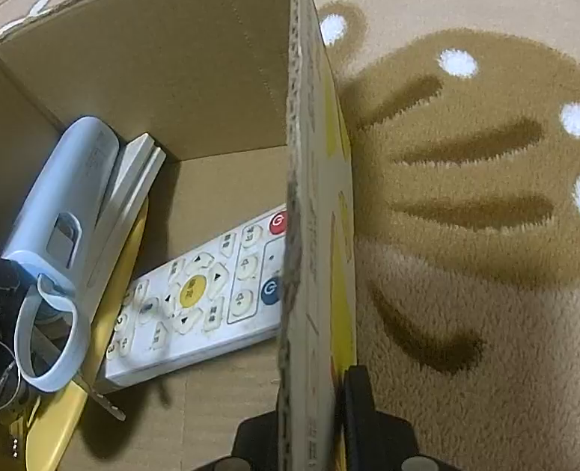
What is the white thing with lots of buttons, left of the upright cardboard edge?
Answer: It's a remote control with labelled buttons.
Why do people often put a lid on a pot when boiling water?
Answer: The lid keeps heat and steam in, so the water boils sooner.
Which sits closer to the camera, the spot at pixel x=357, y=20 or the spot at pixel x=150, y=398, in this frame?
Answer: spot at pixel x=150, y=398
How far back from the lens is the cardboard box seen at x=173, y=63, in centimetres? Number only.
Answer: 17.9
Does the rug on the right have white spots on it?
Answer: Yes, it does.
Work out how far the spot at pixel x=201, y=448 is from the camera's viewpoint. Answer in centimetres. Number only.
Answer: 16.4
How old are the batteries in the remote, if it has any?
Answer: Can't tell from the photo.
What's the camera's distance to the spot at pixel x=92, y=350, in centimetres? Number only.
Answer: 15.2
